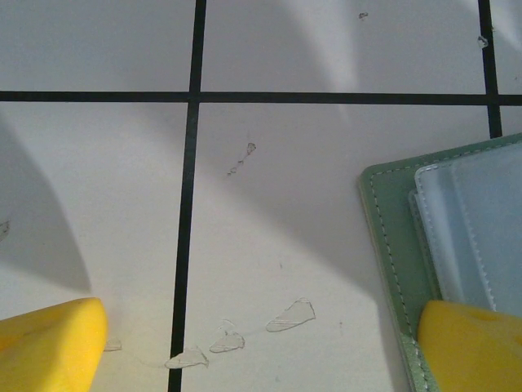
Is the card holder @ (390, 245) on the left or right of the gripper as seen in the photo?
right
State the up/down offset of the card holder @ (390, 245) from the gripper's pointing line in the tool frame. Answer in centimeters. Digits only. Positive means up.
+1.6
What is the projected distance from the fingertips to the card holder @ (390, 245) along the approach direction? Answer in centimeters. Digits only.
1.2
